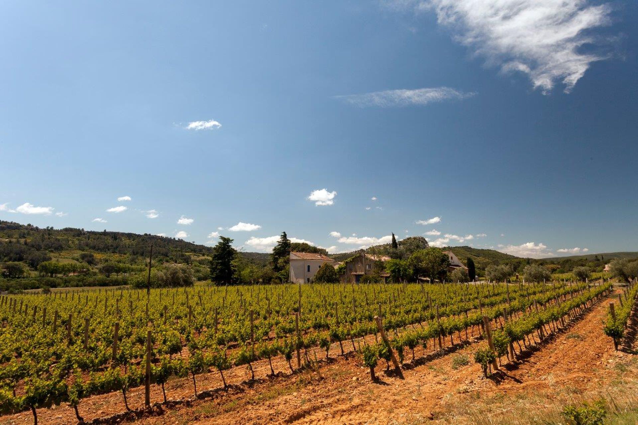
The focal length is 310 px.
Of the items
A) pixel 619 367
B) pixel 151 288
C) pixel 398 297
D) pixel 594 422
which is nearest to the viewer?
pixel 594 422

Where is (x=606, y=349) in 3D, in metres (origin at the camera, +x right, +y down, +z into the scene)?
(11.34, 5.41, 12.11)

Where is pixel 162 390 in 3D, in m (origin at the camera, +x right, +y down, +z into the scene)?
(-4.24, 4.85, 8.34)

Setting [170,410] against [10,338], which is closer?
[170,410]

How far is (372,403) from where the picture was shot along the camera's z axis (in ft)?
25.1

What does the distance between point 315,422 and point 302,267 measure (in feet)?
164

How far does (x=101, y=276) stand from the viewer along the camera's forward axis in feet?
254

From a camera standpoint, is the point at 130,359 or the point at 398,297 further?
the point at 398,297

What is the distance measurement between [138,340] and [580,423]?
1567cm

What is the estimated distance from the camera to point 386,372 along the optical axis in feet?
32.8

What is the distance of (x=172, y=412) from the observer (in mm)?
7445

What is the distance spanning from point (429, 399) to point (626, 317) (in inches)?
523

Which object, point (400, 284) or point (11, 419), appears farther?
point (400, 284)

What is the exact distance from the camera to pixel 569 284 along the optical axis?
135 feet

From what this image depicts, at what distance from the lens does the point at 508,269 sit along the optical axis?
54.8 meters

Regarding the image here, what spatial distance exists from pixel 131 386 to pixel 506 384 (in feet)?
34.9

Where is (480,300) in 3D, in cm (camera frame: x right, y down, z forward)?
(1347, 731, 2550)

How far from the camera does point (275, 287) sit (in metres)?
39.8

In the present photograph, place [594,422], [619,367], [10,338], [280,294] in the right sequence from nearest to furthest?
1. [594,422]
2. [619,367]
3. [10,338]
4. [280,294]

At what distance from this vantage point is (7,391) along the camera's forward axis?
262 inches

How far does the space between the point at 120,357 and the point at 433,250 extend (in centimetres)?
4971

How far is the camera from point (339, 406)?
24.6 ft

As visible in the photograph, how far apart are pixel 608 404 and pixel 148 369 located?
34.0 feet
